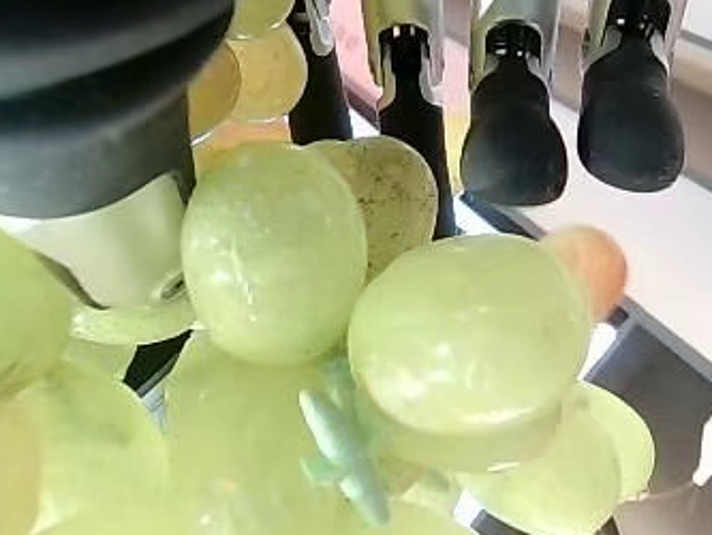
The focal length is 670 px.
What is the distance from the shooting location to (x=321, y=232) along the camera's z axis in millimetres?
95

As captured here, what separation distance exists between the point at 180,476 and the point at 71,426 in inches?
0.72

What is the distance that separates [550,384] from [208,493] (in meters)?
0.050

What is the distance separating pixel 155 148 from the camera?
7.3 centimetres

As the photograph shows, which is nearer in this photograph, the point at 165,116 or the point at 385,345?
the point at 165,116

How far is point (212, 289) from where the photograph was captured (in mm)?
94

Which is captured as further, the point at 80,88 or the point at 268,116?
the point at 268,116

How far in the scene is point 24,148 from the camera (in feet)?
0.196

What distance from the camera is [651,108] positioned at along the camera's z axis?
12.5 centimetres

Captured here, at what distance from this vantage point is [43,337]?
0.328 ft

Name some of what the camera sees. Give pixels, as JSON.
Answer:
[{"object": "grapes", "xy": [274, 418]}]

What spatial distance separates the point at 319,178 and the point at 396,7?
0.064 meters

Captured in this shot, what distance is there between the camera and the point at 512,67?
15.9 centimetres

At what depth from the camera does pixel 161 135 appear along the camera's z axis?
0.071m

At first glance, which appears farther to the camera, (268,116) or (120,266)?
(268,116)

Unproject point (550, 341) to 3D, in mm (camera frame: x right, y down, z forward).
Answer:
(27, 10, 91)

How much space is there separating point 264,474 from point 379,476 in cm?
1.6

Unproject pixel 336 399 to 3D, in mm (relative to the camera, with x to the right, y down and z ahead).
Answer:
(-2, 19, 99)
